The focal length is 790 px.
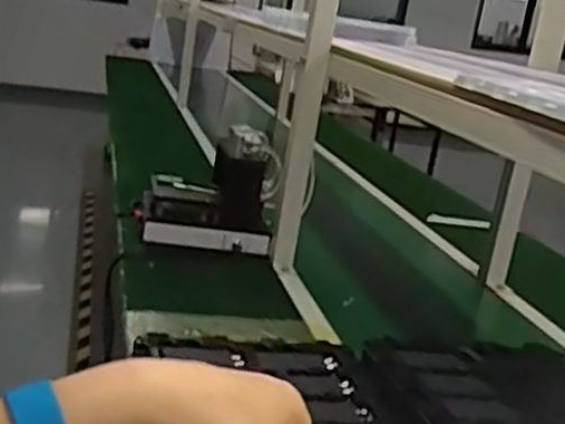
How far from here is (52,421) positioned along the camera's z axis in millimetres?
299

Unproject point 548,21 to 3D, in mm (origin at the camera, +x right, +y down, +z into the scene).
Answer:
(477, -342, 1475)

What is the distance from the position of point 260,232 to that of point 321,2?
46.0 centimetres

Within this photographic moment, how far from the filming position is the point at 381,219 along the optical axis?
1846mm

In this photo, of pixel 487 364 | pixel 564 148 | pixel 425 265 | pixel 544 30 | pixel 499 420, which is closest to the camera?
pixel 564 148

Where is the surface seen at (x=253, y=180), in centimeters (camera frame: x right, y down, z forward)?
(-5.8, -6.3, 156.9)

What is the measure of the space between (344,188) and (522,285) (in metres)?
0.52

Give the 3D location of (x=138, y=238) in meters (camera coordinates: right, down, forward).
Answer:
(-0.289, 0.053, 1.560)

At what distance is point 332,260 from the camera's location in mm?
1598

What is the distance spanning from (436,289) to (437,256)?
0.502 ft

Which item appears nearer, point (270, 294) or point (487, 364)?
point (487, 364)

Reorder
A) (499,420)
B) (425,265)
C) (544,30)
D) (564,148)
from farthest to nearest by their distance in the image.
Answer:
(425,265)
(544,30)
(499,420)
(564,148)

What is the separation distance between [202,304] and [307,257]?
1.167 feet

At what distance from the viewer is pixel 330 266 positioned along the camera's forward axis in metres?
1.57

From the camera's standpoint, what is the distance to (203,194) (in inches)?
61.06

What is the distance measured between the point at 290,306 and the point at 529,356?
0.42 metres

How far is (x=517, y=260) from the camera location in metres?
1.60

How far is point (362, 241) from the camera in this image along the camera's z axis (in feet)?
5.71

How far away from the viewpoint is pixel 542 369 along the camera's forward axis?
976 millimetres

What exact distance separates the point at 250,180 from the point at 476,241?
0.67m

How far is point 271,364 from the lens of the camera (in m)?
0.95

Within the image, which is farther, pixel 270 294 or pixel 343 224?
pixel 343 224

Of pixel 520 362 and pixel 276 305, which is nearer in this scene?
pixel 520 362
